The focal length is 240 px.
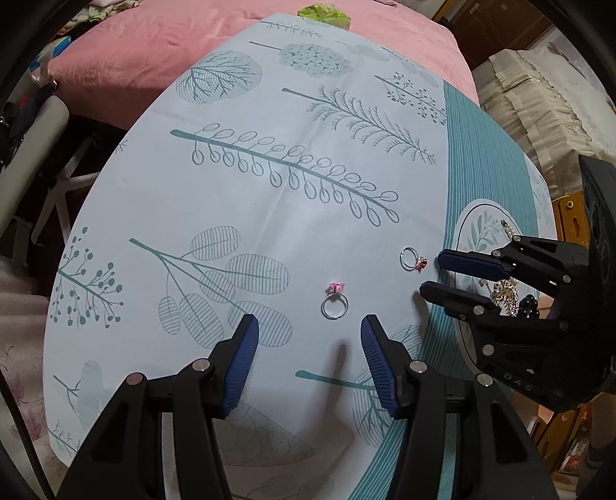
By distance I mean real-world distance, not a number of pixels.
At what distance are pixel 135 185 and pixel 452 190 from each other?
275 mm

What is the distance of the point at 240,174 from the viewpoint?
0.151m

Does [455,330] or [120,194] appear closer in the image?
[120,194]

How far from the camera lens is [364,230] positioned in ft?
0.531

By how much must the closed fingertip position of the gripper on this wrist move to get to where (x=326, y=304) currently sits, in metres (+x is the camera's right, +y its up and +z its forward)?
(0.013, 0.008, 0.016)

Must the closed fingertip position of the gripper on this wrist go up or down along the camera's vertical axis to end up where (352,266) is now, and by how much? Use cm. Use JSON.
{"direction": "up", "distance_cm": 3.1}

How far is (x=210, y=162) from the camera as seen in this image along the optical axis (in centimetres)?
14.8

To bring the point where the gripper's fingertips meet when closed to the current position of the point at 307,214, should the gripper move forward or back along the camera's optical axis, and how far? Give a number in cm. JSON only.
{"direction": "forward", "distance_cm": 2.5}

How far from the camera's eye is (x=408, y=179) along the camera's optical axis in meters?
0.182

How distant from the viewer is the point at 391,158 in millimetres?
183

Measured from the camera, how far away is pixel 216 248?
13.9 centimetres

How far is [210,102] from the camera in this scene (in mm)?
158

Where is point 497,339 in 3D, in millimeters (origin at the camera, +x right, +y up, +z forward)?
(105, -43, 94)

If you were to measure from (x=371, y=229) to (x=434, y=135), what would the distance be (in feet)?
0.515

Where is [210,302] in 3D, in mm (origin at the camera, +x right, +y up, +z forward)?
(-57, -25, 131)

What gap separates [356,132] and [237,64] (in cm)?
14.6

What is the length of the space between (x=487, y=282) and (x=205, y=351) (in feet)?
0.817

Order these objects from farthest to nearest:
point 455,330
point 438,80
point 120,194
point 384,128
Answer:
point 438,80 → point 384,128 → point 455,330 → point 120,194

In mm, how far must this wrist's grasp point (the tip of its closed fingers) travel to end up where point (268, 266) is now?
41

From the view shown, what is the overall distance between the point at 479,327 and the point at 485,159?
0.258m

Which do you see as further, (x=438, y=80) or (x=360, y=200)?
(x=438, y=80)

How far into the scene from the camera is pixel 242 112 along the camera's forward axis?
0.162m

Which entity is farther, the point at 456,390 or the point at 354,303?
the point at 354,303

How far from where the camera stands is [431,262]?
0.560ft

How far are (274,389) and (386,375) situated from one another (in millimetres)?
80

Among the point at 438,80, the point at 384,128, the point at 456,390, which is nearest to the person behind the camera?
the point at 456,390

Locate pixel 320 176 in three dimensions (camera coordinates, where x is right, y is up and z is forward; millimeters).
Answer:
(10, 61, 163)
